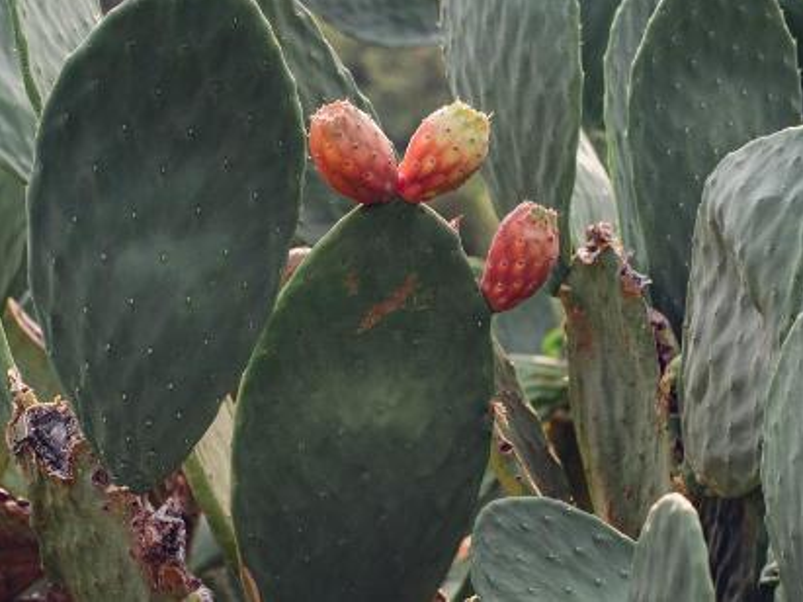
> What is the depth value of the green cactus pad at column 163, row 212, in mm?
Around 1581 mm.
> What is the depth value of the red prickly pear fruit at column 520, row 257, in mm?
Around 1692 mm.
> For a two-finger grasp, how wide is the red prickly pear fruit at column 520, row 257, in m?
I'd say 0.042 m.
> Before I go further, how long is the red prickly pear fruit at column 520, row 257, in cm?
I'd guess 7.4 cm.
